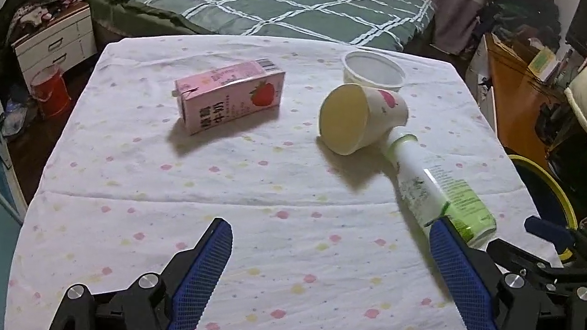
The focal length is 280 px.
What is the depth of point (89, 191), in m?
0.198
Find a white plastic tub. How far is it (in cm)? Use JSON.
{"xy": [373, 71], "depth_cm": 38.6}
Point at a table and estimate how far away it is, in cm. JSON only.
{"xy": [256, 205], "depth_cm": 23.8}
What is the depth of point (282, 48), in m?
0.413
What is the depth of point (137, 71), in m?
0.327
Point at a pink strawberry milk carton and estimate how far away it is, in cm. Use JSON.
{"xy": [231, 95], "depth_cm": 28.1}
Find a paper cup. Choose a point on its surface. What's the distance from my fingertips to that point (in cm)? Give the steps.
Where the fingertips would meet: at (326, 223), depth ≈ 13.1 cm
Paper cup: at (362, 118), depth ≈ 27.1 cm
Ahead = object depth − fingertip depth = 27.1 − 13.1 = 14.0 cm
Right of the fingertips ≈ 3.4 cm
Down from the fingertips ≈ -6.5 cm
Straight-line distance = √(ahead² + right² + down²) = √(14.0² + 3.4² + (-6.5)²) = 15.8 cm
